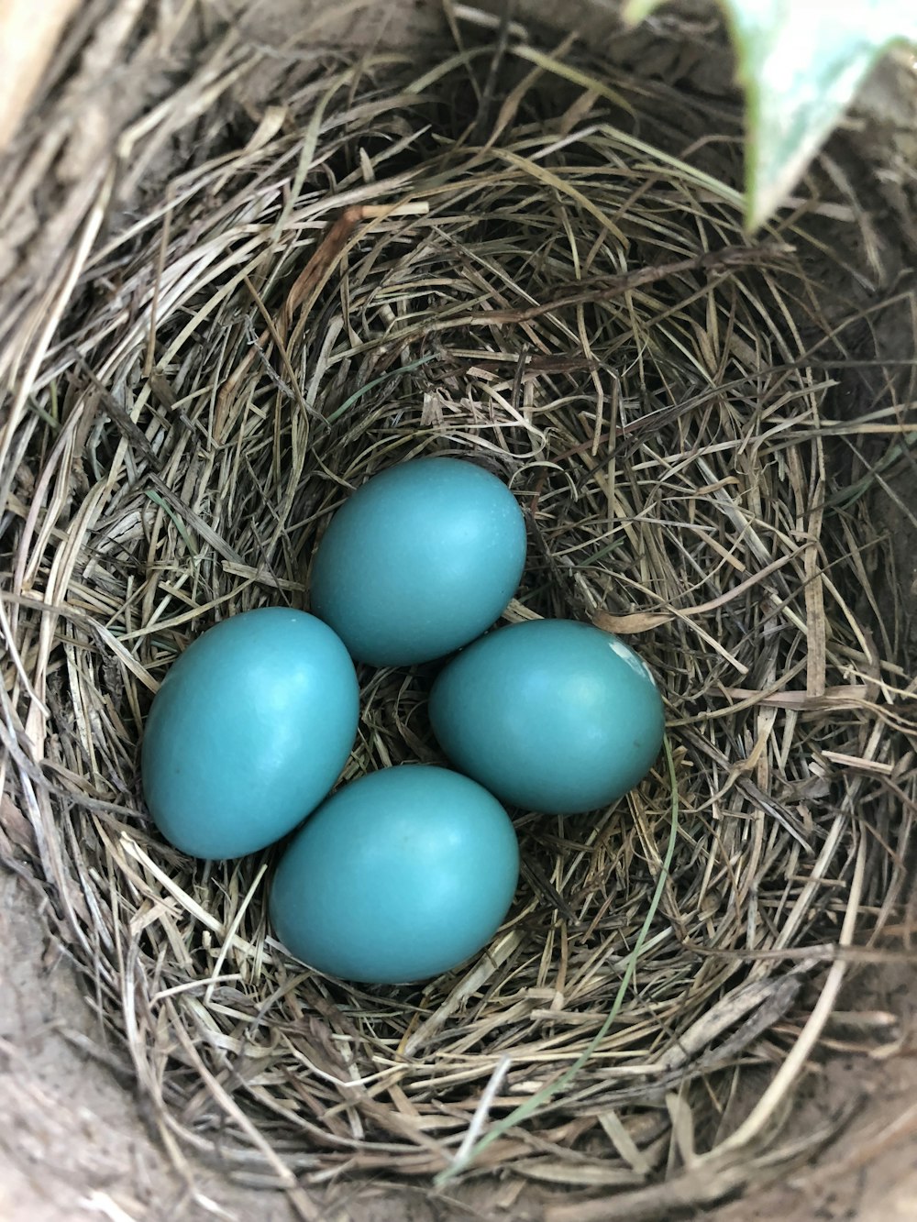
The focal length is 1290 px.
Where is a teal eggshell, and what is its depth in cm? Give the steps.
Position in the image: (248, 732)
Edge pixels: (180, 847), (314, 617)
Span in the image = sqrt((314 - 180)^2 + (847 - 617)^2) = 266 px
Physical span: about 2.8 cm
Depth = focal length * physical span / span in the image = 1290 * 2.8 / 266 = 13.6 cm
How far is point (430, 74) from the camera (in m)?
0.14
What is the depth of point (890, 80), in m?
0.12
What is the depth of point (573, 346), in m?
0.16
